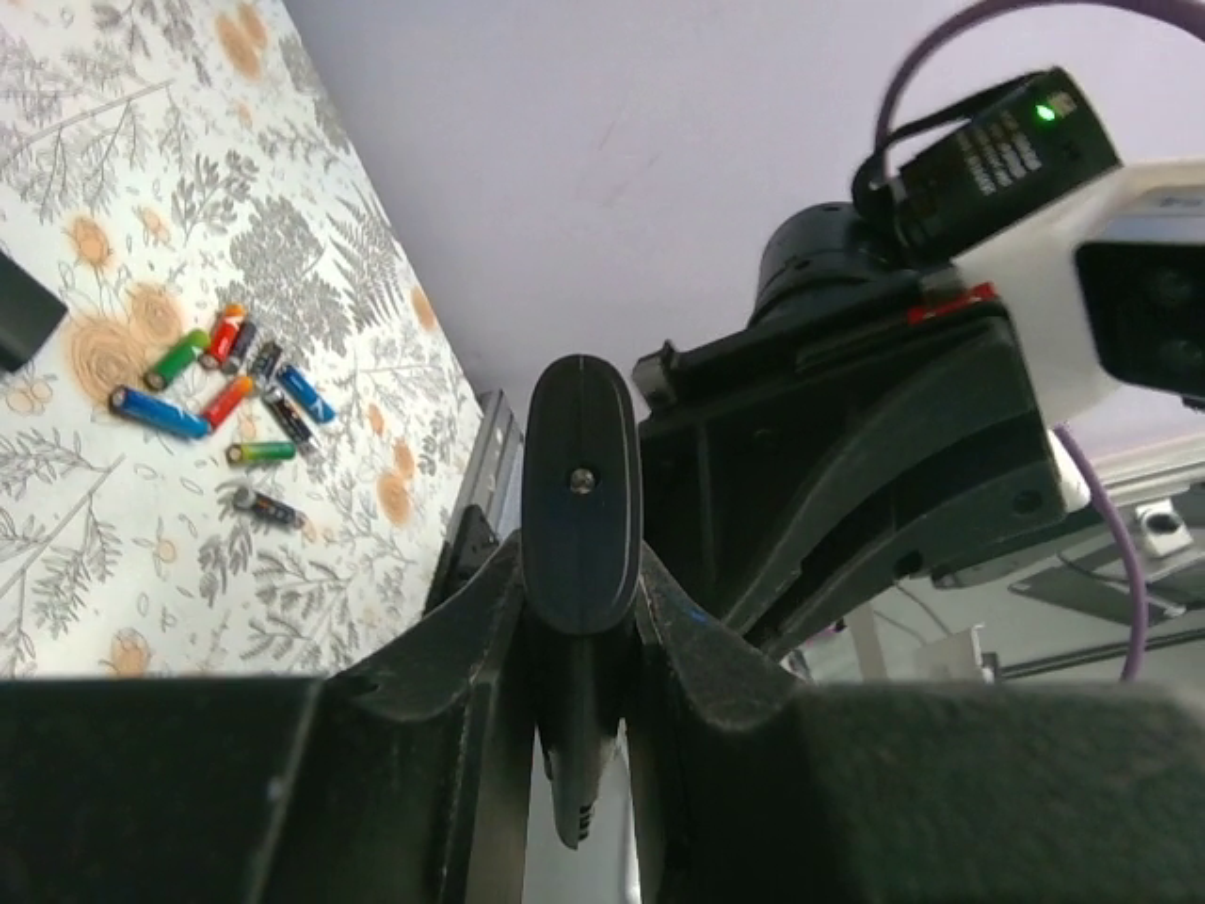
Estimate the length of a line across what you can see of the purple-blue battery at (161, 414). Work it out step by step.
Physical size ≈ 4.3 cm
Edges: (112, 396), (208, 433)
Size in pixels = √((208 − 112)² + (433 − 396)²) = 103 px
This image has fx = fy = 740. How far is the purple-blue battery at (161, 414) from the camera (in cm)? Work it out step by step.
Depth = focal length × physical size / size in pixels = 740 × 4.3 / 103 = 30.9 cm
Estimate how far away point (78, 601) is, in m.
0.254
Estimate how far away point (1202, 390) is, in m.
0.170
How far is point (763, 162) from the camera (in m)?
0.647
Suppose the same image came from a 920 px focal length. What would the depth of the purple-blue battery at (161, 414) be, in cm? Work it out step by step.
Depth = focal length × physical size / size in pixels = 920 × 4.3 / 103 = 38.4 cm
